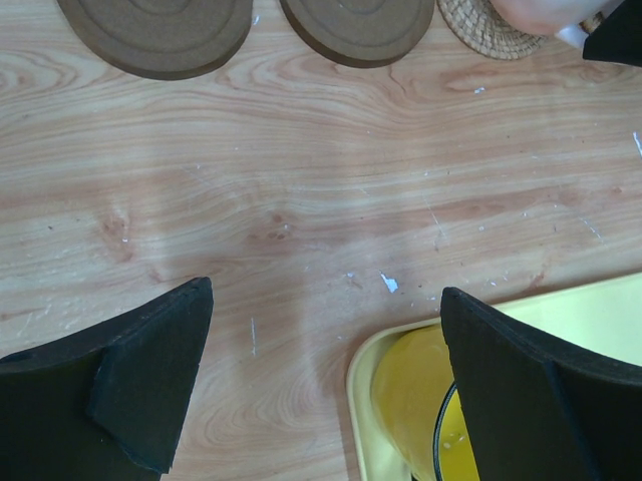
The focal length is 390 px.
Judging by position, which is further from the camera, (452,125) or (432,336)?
(452,125)

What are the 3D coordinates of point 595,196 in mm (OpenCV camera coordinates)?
(213, -37, 307)

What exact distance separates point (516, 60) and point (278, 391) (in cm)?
29.6

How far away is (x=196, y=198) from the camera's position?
23.2 centimetres

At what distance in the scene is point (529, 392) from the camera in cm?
8.4

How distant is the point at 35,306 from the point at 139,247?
0.06m

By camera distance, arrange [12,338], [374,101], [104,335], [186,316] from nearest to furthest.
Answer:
[104,335] → [186,316] → [12,338] → [374,101]

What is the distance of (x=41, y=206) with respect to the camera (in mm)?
211

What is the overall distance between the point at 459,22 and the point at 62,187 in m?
0.28

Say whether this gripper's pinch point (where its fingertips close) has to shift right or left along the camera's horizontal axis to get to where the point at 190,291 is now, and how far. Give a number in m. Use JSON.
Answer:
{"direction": "left", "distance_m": 0.045}

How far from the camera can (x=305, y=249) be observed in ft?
0.81

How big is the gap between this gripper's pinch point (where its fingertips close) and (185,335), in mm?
52

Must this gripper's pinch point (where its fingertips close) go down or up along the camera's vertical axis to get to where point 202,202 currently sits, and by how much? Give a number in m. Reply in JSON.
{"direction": "up", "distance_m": 0.043}

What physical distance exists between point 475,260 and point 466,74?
0.14m

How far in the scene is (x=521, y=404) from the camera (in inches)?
3.43

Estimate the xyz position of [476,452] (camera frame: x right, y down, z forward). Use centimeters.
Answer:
(4.3, 6.0, 11.1)

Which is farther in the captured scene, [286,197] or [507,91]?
[507,91]

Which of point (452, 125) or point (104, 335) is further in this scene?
point (452, 125)

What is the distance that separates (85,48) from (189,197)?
0.10 meters

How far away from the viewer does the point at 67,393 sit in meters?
0.07

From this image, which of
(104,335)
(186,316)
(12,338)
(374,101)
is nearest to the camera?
(104,335)

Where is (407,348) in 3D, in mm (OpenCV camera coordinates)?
(47, 61, 228)

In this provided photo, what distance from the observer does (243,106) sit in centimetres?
24.3

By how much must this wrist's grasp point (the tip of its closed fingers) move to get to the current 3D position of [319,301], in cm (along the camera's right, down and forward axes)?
(-0.4, 1.7, 9.6)

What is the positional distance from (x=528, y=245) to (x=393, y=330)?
0.13 metres

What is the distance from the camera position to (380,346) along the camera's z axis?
246 millimetres

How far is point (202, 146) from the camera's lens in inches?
9.24
